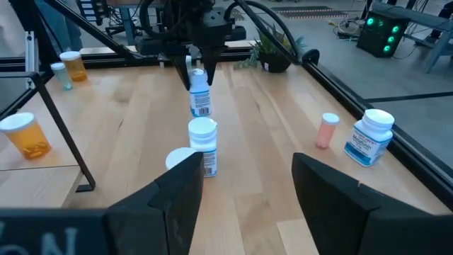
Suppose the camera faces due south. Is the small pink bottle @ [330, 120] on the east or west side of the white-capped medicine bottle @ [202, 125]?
West
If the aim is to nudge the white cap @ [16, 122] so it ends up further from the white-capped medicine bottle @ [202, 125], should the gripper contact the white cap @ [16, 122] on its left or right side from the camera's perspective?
Right
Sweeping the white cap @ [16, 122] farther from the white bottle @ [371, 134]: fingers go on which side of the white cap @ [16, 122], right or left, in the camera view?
Right
